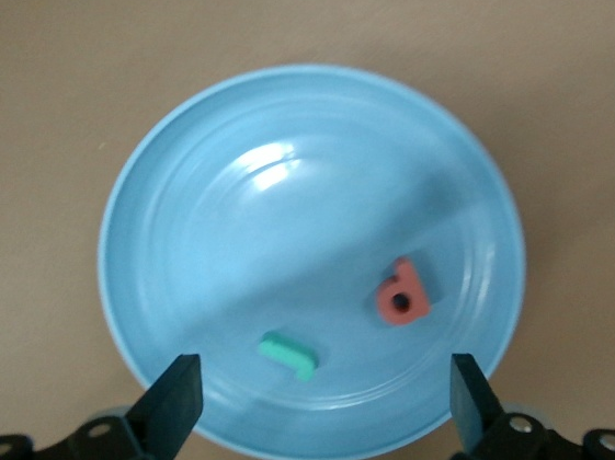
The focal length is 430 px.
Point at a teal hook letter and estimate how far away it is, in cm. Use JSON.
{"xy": [291, 352], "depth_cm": 22.1}
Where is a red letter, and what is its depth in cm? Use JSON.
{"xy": [402, 298], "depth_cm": 21.8}
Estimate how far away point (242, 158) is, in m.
0.20
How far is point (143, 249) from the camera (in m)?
0.20
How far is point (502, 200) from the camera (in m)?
0.19
